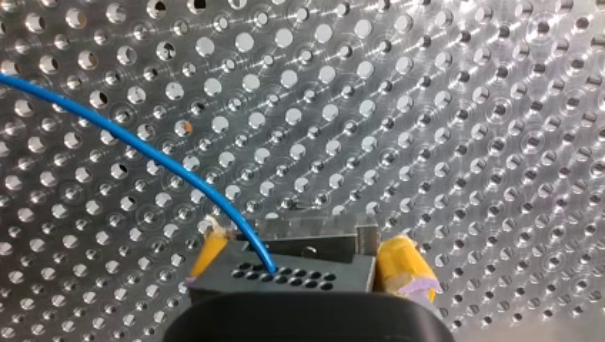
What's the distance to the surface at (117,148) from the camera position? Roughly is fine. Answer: 241 mm
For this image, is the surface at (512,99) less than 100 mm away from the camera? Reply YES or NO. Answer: NO
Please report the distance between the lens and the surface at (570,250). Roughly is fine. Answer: 272 mm
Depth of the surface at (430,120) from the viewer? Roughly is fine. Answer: 240 mm
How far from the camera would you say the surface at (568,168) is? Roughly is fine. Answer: 253 mm
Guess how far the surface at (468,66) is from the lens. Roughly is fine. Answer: 230 mm
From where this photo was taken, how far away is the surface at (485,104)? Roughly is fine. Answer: 237 mm
